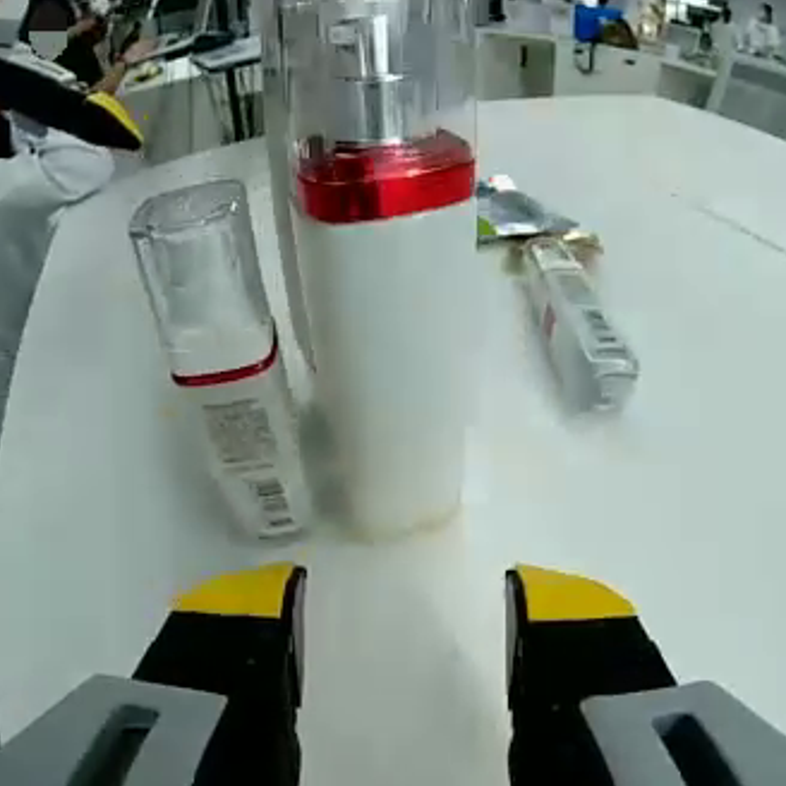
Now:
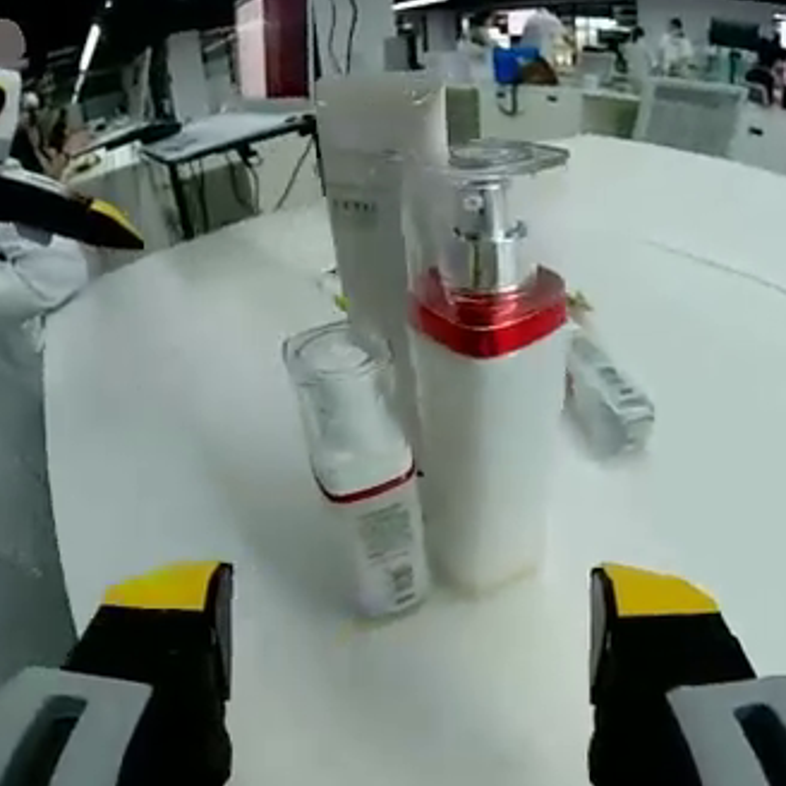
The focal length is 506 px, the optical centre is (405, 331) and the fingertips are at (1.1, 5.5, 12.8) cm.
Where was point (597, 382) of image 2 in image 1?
[580, 325]
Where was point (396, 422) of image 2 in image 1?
[250, 295]
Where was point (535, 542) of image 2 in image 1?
[448, 487]
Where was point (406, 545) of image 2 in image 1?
[268, 454]
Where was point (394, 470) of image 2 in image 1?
[250, 355]
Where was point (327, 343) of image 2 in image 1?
[185, 201]
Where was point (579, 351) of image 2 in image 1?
[567, 288]
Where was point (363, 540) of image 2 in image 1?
[213, 438]
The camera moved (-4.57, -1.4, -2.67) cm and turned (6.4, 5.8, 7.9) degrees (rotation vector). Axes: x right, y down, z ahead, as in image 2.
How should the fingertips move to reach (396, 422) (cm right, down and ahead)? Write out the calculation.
Same point in image 1: (250, 295)
Lens distortion: small
Corrected for the turn = (250, 295) rotated by (-6.4, -5.8, -7.9) degrees = (192, 377)
Parallax in x = 192 - 396 = -204 px
Pixels from centre = 192 - 405 = -213 px
Depth = (focal length · move right - pixels from centre · move ahead) / parallax = (506 · (-4.57) - (-213) · (-2.67)) / (-204) = (-2312.42 - 568.71) / (-204) = -2881.13 / (-204) = 14.1 cm
Right of the camera = (x - centre x) · depth / focal length = (396 - 405) · 14.1 / 506 = -0.3 cm
Down from the camera = (y - centre y) · depth / focal length = (422 - 331) · 14.1 / 506 = 2.5 cm
Offset = (right, down, depth) - fingertips = (-0.3, 2.5, 14.1) - (1.1, 5.5, 12.8) = (-1.4, -3.0, 1.3) cm
Is that point where the fingertips would close? no
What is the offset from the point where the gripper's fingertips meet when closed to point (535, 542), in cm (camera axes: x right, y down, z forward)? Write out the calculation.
Same point in image 1: (448, 487)
Lens distortion: too large to triangulate
Depth ≈ 18.2 cm
Right of the camera ≈ 5.1 cm
Down from the camera ≈ 8.3 cm
Offset = (right, down, depth) - fingertips = (5.1, 8.3, 18.2) - (1.1, 5.5, 12.8) = (4.0, 2.8, 5.4) cm
Is that point where the fingertips would close? no
